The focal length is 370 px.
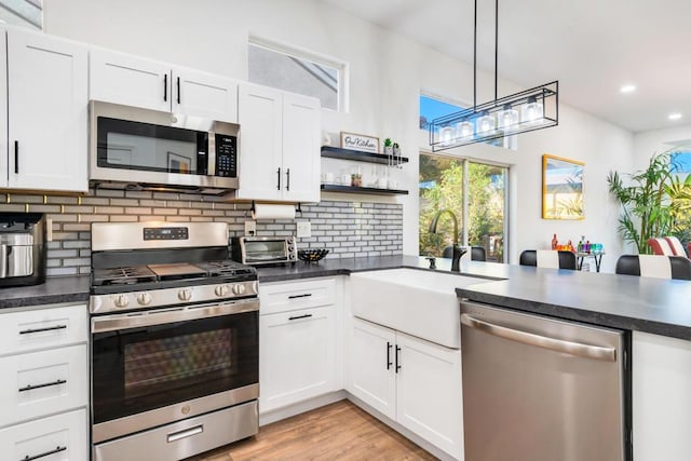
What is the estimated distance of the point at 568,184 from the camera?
18.7 ft

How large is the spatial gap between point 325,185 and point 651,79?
4.69 metres

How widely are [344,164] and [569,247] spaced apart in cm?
402

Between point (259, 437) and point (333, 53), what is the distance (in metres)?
2.99

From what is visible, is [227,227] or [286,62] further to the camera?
[286,62]

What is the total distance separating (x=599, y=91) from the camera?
5047 mm

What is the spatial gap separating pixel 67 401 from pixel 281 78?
8.44 ft

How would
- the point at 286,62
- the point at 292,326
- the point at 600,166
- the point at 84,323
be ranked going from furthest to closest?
the point at 600,166
the point at 286,62
the point at 292,326
the point at 84,323

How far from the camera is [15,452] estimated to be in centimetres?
150

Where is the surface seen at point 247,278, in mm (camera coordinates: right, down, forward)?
(-539, 262, 2014)

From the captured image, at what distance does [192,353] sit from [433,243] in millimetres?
2804

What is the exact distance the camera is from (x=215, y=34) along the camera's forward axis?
8.55 ft

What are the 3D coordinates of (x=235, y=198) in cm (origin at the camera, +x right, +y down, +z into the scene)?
(-72, -21, 239)

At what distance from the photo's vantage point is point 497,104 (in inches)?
95.8

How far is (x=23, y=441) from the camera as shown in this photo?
151cm

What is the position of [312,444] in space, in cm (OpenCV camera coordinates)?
(-18, 120, 205)

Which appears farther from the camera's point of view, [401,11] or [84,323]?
[401,11]

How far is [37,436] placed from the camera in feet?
5.06

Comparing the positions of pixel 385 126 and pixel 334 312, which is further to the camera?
pixel 385 126

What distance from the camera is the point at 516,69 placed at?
436 centimetres

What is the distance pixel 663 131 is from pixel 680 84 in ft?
8.20

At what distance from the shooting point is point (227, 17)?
2.66 m

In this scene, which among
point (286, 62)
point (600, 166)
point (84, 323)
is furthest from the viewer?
point (600, 166)
